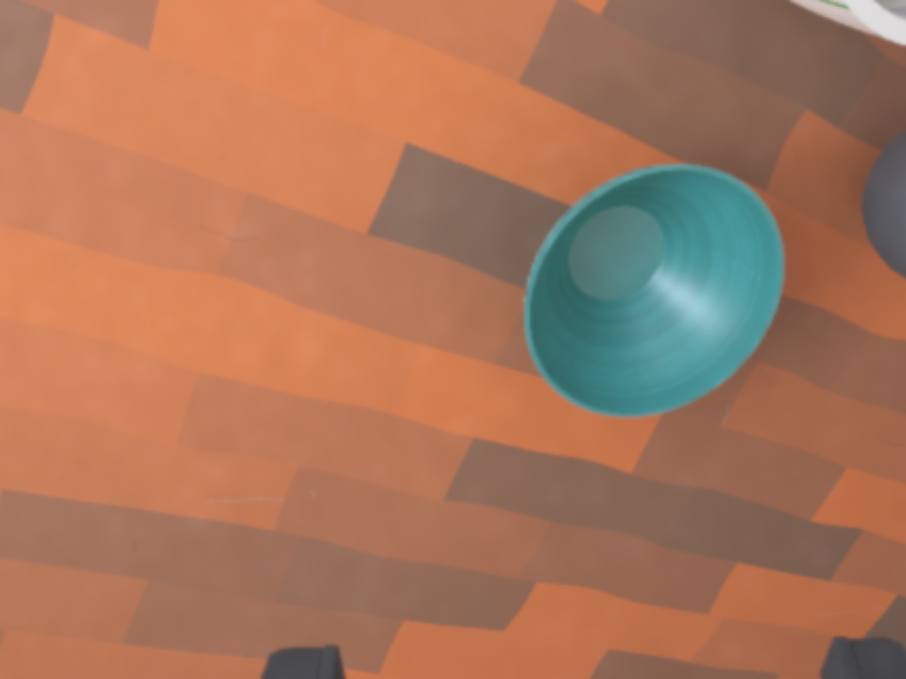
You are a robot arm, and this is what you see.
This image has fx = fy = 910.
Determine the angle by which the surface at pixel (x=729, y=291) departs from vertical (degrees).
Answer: ~33°
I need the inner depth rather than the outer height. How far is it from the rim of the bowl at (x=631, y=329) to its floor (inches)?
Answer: ~1.3 inches
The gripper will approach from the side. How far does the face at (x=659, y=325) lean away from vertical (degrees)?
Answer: ~39°
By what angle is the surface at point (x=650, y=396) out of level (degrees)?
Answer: ~68°
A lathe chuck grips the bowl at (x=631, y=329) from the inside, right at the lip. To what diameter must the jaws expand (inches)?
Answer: ~3.0 inches
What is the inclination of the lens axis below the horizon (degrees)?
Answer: ~59°
